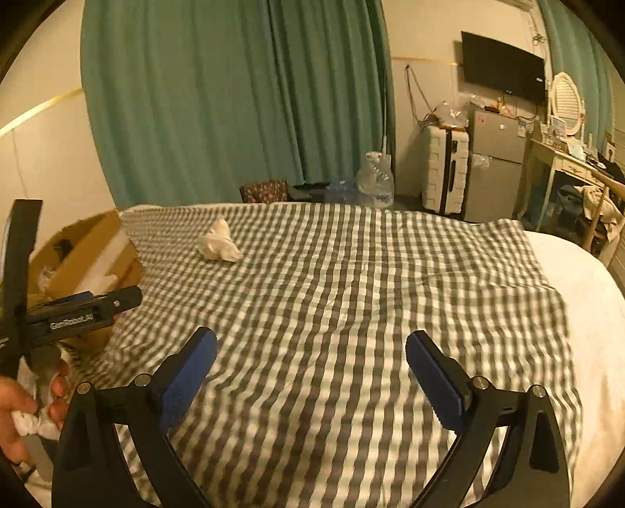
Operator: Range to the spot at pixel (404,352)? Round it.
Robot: 21 cm
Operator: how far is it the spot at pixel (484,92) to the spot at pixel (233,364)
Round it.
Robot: 205 cm
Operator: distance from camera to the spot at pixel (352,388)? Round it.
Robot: 20 cm
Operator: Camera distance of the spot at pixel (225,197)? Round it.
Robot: 137 cm
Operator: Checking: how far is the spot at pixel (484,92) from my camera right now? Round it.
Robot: 106 cm
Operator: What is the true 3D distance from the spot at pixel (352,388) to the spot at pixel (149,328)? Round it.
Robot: 29 cm
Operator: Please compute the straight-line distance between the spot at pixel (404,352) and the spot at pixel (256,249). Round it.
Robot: 27 cm
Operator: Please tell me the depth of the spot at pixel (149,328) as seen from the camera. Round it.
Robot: 29 cm
